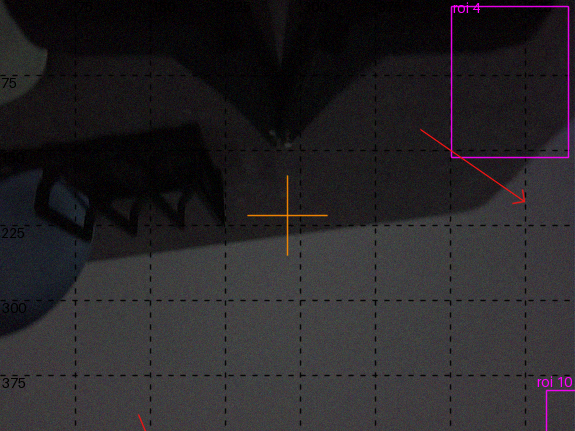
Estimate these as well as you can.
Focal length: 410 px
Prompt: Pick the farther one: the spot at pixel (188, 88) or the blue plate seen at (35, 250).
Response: the blue plate seen at (35, 250)

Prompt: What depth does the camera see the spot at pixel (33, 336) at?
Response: 79.2 cm

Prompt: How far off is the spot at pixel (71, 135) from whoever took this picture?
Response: 43.2 cm

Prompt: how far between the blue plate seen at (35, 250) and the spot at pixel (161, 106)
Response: 25.5 cm

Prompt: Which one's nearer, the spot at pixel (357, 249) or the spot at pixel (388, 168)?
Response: the spot at pixel (388, 168)

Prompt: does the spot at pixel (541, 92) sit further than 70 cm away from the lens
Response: no

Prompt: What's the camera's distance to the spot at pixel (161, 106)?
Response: 40.6 cm

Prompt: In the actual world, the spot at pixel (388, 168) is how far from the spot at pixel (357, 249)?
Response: 25.9 cm

